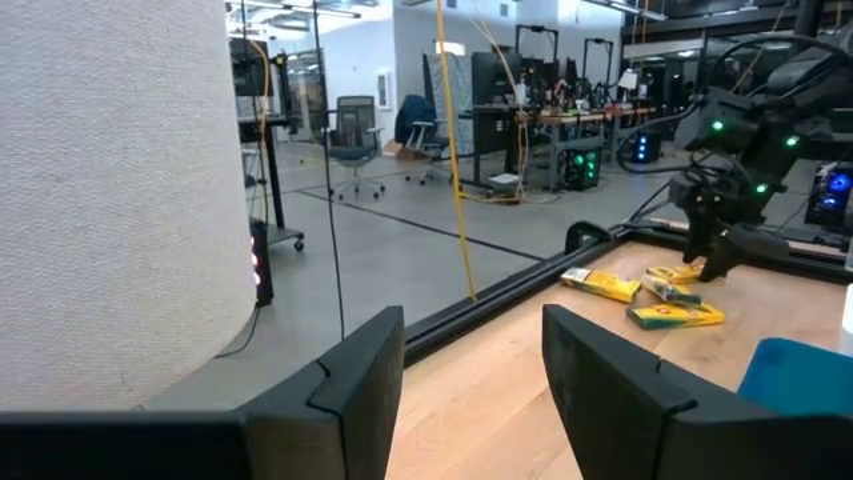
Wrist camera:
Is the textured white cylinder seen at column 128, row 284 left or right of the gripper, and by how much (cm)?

Left by 10.3 centimeters

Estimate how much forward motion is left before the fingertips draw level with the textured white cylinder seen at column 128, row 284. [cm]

About 2.2 centimeters

